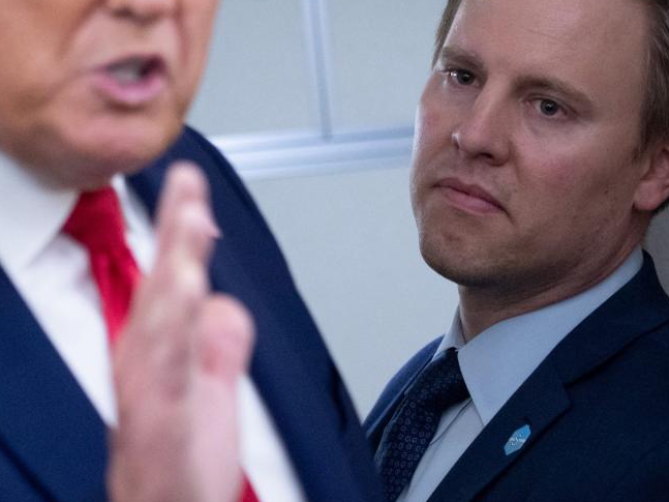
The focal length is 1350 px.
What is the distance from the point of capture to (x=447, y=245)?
1611mm

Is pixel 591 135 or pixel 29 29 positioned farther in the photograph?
pixel 591 135

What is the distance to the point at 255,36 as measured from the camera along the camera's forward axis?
4107 mm

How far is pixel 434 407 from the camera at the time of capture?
1.67m

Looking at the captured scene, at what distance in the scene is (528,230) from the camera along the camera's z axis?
160 centimetres

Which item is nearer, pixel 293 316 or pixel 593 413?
pixel 293 316

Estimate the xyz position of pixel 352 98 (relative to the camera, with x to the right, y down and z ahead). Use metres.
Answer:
(0.05, -0.46, 4.12)

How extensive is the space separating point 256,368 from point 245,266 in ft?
0.48

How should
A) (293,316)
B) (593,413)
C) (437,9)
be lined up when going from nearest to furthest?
(293,316)
(593,413)
(437,9)

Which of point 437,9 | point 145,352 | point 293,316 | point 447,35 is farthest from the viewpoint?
point 437,9

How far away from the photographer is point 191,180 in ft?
1.99

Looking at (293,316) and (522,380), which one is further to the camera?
(522,380)

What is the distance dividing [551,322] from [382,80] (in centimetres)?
256

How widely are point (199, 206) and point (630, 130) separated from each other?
1.12 meters

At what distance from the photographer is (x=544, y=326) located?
5.35 feet

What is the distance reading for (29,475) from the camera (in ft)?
2.34

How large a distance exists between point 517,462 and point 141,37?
928 mm

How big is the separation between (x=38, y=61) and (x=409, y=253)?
11.3 ft

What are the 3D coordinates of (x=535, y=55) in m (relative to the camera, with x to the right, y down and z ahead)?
(0.24, -0.23, 1.60)

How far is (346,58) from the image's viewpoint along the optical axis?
4115 mm

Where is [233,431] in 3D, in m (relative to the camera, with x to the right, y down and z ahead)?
(-0.05, 0.08, 0.62)

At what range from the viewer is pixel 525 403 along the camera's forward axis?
60.0 inches

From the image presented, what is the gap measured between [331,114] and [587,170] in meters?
2.54
